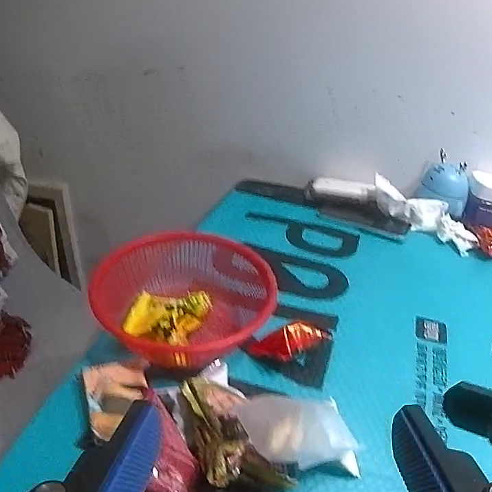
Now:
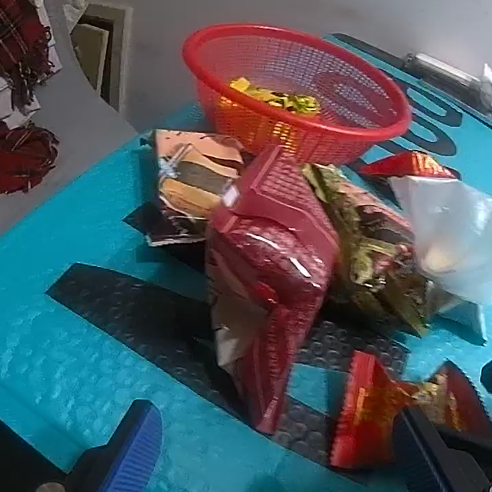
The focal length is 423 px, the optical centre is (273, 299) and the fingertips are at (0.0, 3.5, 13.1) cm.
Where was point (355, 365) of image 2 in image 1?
out of view
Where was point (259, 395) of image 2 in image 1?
out of view
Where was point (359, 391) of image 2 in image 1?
out of view
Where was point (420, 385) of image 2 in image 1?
out of view
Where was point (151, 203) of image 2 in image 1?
[88, 432]
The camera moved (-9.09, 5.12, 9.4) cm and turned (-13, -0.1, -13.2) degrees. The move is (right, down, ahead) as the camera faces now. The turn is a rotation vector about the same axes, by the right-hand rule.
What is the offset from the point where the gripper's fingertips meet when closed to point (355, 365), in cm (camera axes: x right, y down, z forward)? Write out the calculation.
Match in image 1: out of view, so can't triangulate
Depth by eye ~ 18.7 cm
Right of the camera = (x - centre x) * depth / focal length = (355 - 273) * 18.7 / 423 = 3.6 cm
Down from the camera = (y - centre y) * depth / focal length = (365 - 299) * 18.7 / 423 = 2.9 cm
Offset = (right, down, depth) - fingertips = (3.6, 2.9, 18.7) - (0.0, 3.5, 13.1) = (3.6, -0.6, 5.6) cm
Between the fingers? no
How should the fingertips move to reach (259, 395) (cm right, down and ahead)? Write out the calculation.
Match in image 1: out of view, so can't triangulate
Depth by eye ~ 16.7 cm
Right of the camera = (x - centre x) * depth / focal length = (259 - 273) * 16.7 / 423 = -0.6 cm
Down from the camera = (y - centre y) * depth / focal length = (395 - 299) * 16.7 / 423 = 3.8 cm
Offset = (right, down, depth) - fingertips = (-0.6, 3.8, 16.7) - (0.0, 3.5, 13.1) = (-0.6, 0.3, 3.6) cm
Between the fingers? no
